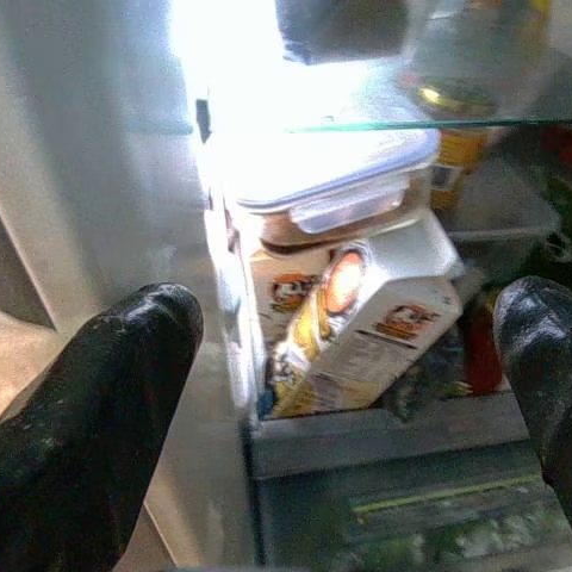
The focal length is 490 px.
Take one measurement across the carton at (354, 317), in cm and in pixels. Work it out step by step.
Physical size ~ 9.0 cm
Edges: (319, 281), (404, 368)
Size in pixels = sqrt((404 - 319)**2 + (368 - 281)**2) = 122 px
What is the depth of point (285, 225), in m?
0.288
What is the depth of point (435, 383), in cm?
37.8
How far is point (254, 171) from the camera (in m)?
0.264
